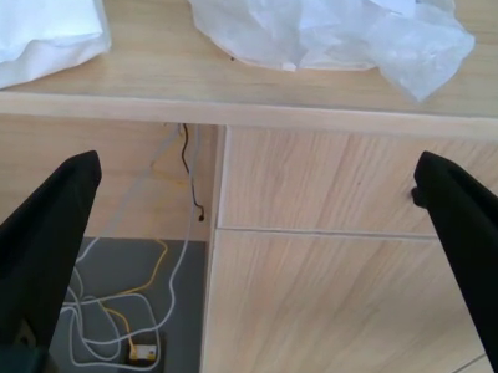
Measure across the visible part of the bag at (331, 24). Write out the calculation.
Real span ~ 18.7 cm
Edges: (196, 24), (458, 24)
Apparent span = 458 - 196 = 262 px
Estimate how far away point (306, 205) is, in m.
0.367
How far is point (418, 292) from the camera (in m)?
0.475
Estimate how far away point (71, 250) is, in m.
0.106
